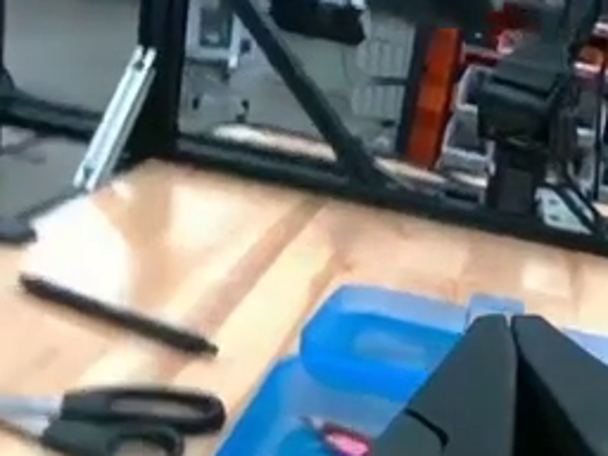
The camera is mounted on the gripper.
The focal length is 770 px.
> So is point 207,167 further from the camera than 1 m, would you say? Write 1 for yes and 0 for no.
0
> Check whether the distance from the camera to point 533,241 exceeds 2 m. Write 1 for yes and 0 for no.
0
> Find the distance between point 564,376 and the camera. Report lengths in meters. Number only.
0.079
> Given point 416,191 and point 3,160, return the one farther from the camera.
point 3,160
